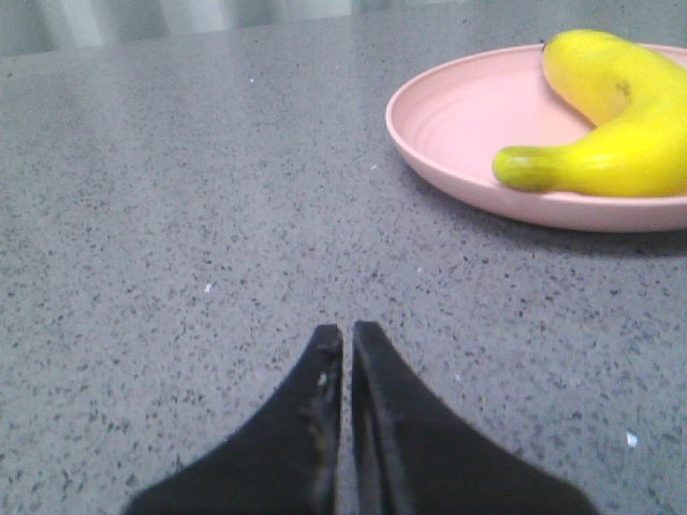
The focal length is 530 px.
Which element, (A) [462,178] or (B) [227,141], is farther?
(B) [227,141]

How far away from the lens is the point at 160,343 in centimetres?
19.6

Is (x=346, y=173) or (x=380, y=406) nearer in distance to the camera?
(x=380, y=406)

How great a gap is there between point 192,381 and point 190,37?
525 mm

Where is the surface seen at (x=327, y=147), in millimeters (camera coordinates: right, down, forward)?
(-10, -55, 326)

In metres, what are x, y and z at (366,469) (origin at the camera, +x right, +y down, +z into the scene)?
(0.004, 0.038, 0.086)

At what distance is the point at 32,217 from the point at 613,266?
0.284 meters

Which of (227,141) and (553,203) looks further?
(227,141)

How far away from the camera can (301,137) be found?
0.342 metres

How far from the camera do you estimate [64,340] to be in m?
0.203

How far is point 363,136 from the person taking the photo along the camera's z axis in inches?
13.10

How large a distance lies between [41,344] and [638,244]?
23.8cm

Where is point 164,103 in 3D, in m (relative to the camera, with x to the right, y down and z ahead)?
(-0.143, -0.106, 0.424)

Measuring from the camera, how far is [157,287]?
22.5cm

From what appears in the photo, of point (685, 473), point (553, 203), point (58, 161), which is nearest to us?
point (685, 473)

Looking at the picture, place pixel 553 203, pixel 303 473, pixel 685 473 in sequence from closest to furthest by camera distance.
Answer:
1. pixel 303 473
2. pixel 685 473
3. pixel 553 203

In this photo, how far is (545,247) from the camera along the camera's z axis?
0.728 ft

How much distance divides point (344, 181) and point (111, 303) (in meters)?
0.130

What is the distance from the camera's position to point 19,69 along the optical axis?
0.559 meters

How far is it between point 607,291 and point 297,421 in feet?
0.531

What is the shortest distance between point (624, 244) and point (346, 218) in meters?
0.120

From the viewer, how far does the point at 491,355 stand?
17.7cm

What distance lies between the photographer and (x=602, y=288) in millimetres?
199
